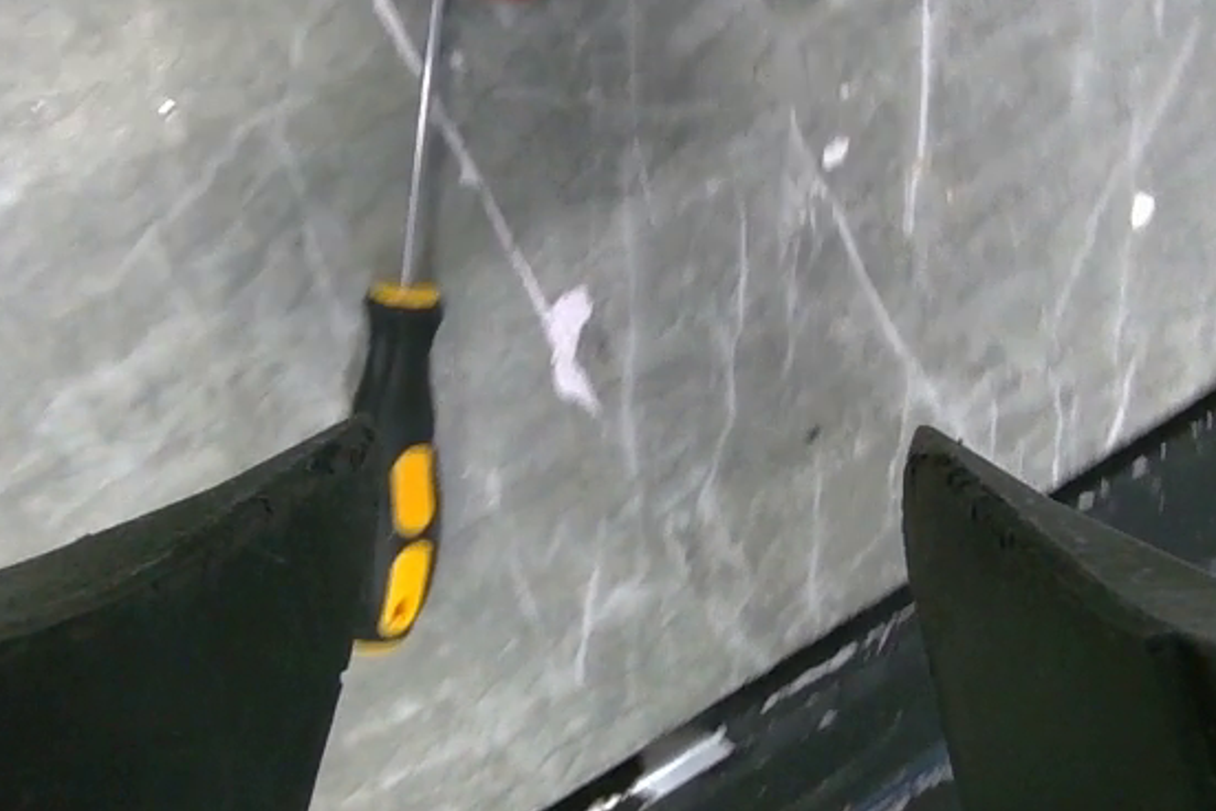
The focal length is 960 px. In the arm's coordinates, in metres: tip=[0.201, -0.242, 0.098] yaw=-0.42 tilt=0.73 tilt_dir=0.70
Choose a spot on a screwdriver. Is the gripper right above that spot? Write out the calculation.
Screwdriver: pixel (393, 404)
Spot straight below the gripper: (524, 318)
Offset right in the image: about -0.032 m
Offset up in the image: about -0.013 m
Image right, in the arm's axes = (cos(yaw), sin(yaw)) = (cos(-0.42), sin(-0.42)) = (0.913, -0.408)
Image up, in the arm's axes = (-sin(yaw), cos(yaw)) = (0.408, 0.913)
Move = offset right * image right + offset up * image up = -0.032 * (0.913, -0.408) + (-0.013) * (0.408, 0.913) = (-0.035, 0.001) m
New position = tip + move = (0.201, -0.242) + (-0.035, 0.001) = (0.166, -0.241) m
Distance to move = sqrt((-0.035)^2 + 0.001^2) = 0.035 m
Lined up (within 0.02 m)? 0.035 >= 0.02, so no
